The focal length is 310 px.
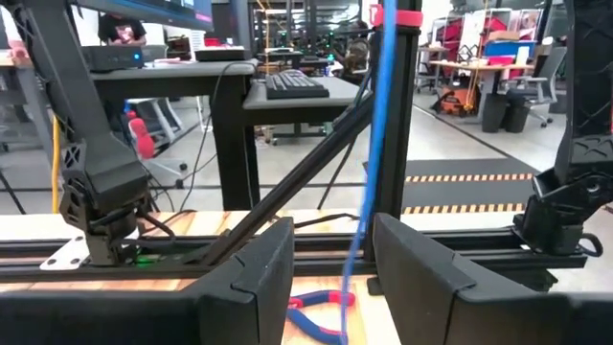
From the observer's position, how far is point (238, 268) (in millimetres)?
65

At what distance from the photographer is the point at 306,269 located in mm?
404

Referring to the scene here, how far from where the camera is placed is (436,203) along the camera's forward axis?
2022 millimetres

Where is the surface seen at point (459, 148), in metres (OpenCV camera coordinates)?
(1.520, -0.274, 3.125)

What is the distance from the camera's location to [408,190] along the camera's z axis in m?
2.210

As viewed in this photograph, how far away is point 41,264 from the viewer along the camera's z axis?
39.4 centimetres

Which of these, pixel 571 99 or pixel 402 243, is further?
pixel 571 99

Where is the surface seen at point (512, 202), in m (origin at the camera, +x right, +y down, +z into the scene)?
(1.347, 0.182, 2.033)

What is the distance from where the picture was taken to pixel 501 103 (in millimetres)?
3474

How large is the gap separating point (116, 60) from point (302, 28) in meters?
3.181

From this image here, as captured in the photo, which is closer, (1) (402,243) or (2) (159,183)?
(1) (402,243)

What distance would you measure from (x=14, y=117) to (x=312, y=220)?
127.23 inches

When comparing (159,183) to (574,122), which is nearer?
(574,122)

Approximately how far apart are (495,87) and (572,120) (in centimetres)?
387.4

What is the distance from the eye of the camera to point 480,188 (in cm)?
224.1

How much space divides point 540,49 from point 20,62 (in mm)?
5078

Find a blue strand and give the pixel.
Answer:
[375,144]

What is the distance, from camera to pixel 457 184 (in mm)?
2296
